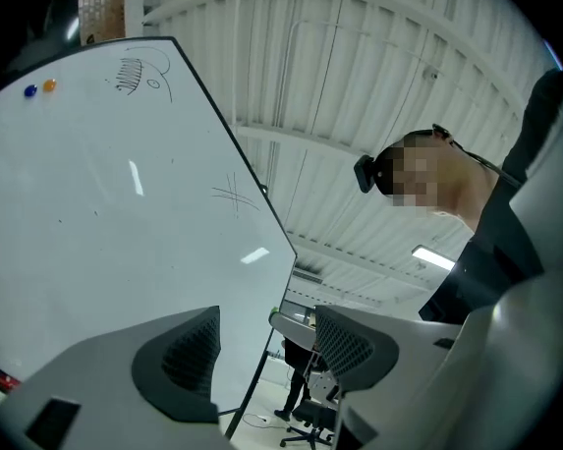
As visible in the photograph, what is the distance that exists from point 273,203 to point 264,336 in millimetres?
1966

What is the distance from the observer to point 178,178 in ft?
1.020

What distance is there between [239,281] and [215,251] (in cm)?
14.6

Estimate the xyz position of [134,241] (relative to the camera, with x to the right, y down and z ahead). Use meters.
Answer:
(-0.292, 0.028, 0.216)

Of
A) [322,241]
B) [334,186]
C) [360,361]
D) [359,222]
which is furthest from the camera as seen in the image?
[322,241]

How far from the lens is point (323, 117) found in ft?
4.169

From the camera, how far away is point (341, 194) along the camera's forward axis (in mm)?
1836

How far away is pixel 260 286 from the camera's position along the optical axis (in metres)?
0.576

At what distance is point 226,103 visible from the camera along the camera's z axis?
4.446 ft

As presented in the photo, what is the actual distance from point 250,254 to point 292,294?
409.3 centimetres

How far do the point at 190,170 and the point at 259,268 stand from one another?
431 millimetres

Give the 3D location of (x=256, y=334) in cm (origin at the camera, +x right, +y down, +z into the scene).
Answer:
(-9.9, 46.1, 52.5)

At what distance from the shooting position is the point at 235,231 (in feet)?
1.560

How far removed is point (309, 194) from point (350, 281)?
2461 millimetres

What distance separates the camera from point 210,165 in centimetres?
39.9

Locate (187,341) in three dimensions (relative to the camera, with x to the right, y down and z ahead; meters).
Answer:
(-0.042, 0.053, 0.048)

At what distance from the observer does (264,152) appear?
1735 millimetres

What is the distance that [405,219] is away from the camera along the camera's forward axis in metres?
1.735

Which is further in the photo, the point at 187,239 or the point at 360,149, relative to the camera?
the point at 360,149

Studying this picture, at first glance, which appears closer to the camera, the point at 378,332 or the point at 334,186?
the point at 378,332

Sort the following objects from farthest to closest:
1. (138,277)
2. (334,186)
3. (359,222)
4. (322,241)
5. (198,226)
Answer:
(322,241), (359,222), (334,186), (198,226), (138,277)

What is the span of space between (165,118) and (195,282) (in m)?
0.432

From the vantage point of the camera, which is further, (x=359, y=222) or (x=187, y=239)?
(x=359, y=222)
